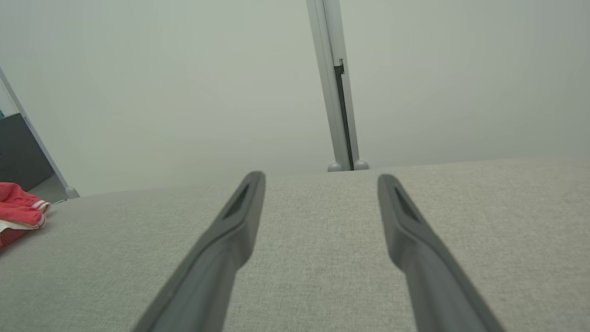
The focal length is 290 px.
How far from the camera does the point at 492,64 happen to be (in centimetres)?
54.7

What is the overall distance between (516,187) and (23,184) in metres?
2.45

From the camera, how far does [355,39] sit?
60.6cm

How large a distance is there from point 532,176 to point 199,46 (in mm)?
713

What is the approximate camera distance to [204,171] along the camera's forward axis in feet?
2.90

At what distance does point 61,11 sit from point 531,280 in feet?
3.54

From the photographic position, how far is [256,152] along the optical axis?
802mm

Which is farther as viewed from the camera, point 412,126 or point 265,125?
point 265,125

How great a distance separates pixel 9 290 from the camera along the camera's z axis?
359mm

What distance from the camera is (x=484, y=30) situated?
0.53 m

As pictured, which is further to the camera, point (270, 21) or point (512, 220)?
point (270, 21)

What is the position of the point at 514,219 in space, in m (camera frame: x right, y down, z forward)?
(0.219, 0.054, 0.263)

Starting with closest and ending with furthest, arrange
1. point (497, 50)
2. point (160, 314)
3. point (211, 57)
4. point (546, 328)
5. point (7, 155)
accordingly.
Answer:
point (160, 314) < point (546, 328) < point (497, 50) < point (211, 57) < point (7, 155)

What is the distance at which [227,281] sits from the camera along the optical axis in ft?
0.25

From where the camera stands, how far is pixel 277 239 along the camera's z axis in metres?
0.32

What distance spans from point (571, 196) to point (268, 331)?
33.7 centimetres

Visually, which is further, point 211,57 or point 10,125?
point 10,125

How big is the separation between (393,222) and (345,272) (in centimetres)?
19.1

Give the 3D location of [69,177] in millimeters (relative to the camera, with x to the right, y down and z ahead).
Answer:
(-780, 40, 1057)

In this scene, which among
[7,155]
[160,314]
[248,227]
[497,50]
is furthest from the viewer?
[7,155]

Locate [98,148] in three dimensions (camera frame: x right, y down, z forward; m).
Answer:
(-0.613, -0.054, 0.954)

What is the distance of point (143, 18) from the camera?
2.350ft

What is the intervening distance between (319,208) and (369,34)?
1.399 feet
